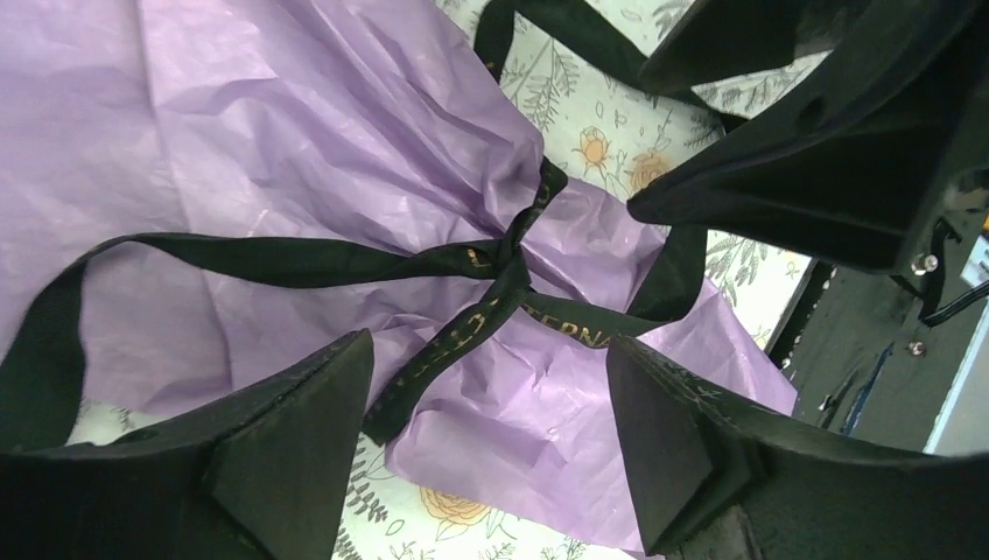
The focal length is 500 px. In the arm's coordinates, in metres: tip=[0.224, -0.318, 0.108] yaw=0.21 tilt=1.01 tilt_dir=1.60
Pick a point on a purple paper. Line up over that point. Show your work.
Purple paper: pixel (221, 117)
Where the gripper would land: (470, 347)
Gap right in the image ≈ -0.088 m
Gap up in the image ≈ 0.081 m
Image right, in the arm's axes = (cos(yaw), sin(yaw)) = (cos(0.21), sin(0.21)) = (0.978, 0.208)
Image up, in the arm's axes = (-sin(yaw), cos(yaw)) = (-0.208, 0.978)
Move = gap right × image right + gap up × image up = -0.088 × (0.978, 0.208) + 0.081 × (-0.208, 0.978) = (-0.103, 0.061) m
Goal = tip + move = (0.224, -0.318) + (-0.103, 0.061) = (0.121, -0.257) m
Distance to move = √((-0.103)² + 0.061²) = 0.120 m
Lined up before moving (within 0.02 m)? 0.120 ≥ 0.02, so no
